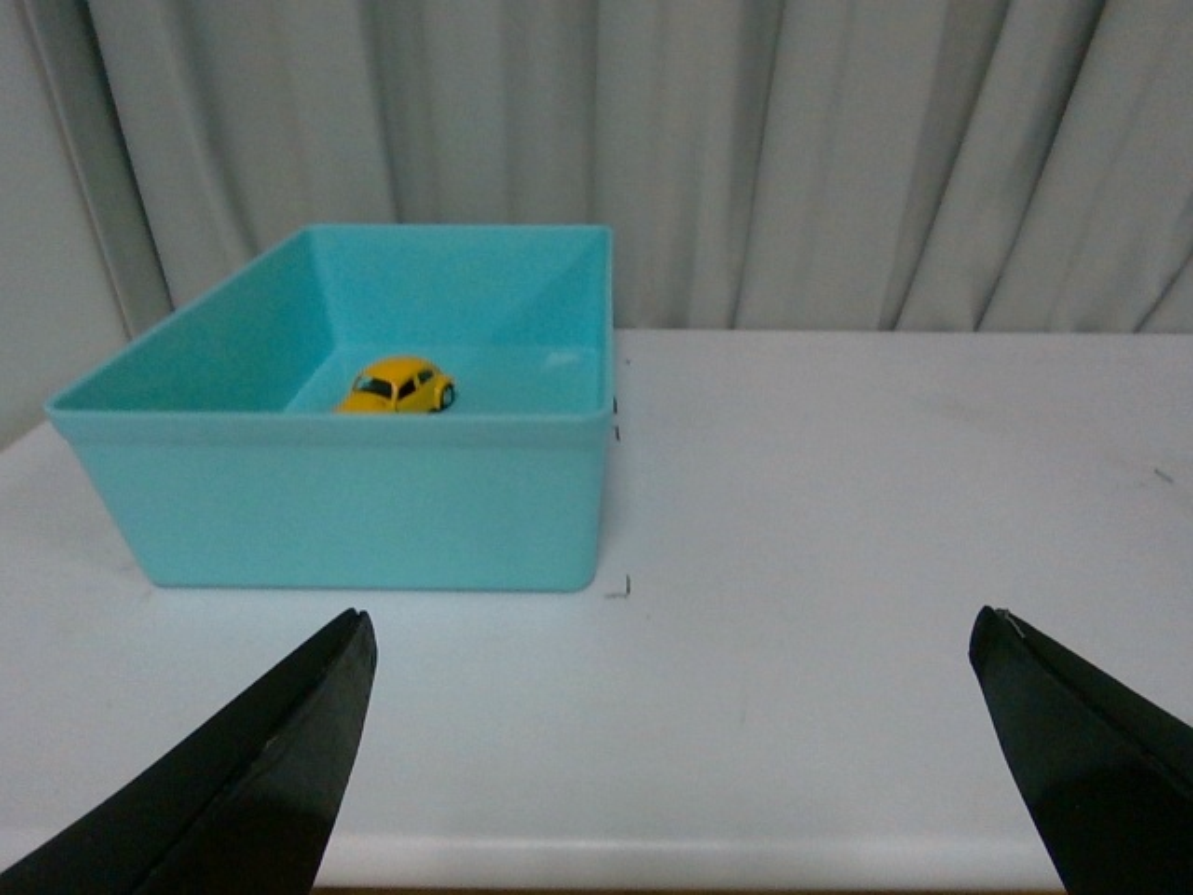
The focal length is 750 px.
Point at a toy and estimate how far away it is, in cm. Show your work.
Position in the image: (396, 383)
Edge pixels: (353, 384), (453, 384)
Apparent span = 453 - 353 = 100 px
Actual span ≈ 7.0 cm
Depth = focal length × actual span / apparent span = 750 × 7.0 / 100 = 52.5 cm
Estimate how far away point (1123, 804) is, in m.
0.075
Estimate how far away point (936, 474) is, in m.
0.503
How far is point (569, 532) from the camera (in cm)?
35.3
